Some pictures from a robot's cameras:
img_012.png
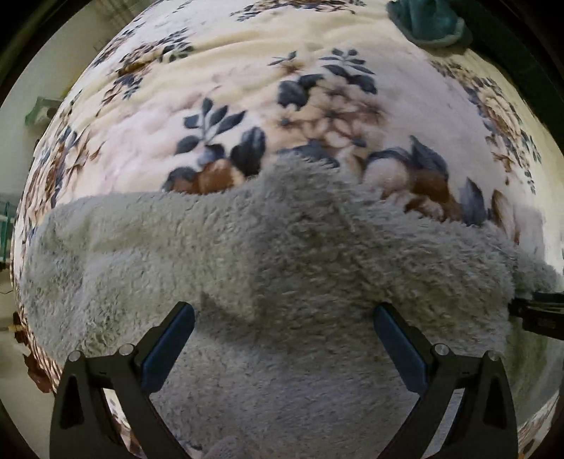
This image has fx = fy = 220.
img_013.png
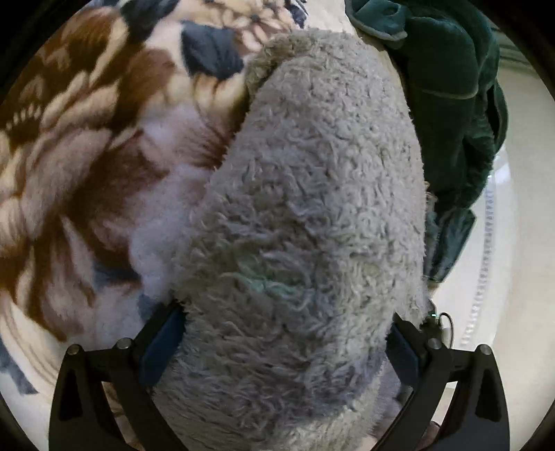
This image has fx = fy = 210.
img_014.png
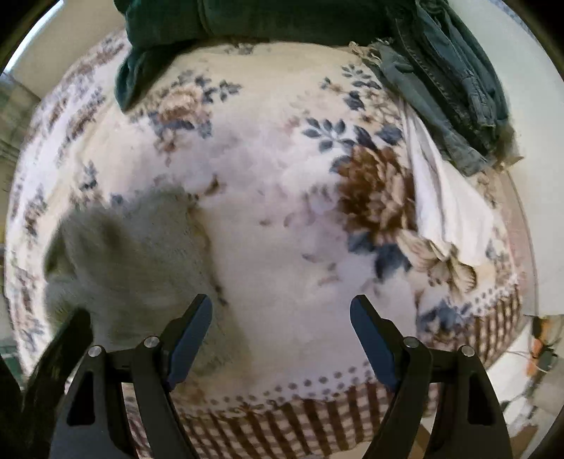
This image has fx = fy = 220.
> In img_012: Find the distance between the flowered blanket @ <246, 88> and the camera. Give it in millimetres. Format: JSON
{"result_mm": 172}
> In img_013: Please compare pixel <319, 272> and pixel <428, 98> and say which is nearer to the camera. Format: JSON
{"result": "pixel <319, 272>"}
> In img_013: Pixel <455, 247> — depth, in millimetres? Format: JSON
{"result_mm": 485}
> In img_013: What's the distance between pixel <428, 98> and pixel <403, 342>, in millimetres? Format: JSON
{"result_mm": 516}
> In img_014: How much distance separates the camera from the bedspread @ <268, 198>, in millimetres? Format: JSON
{"result_mm": 282}
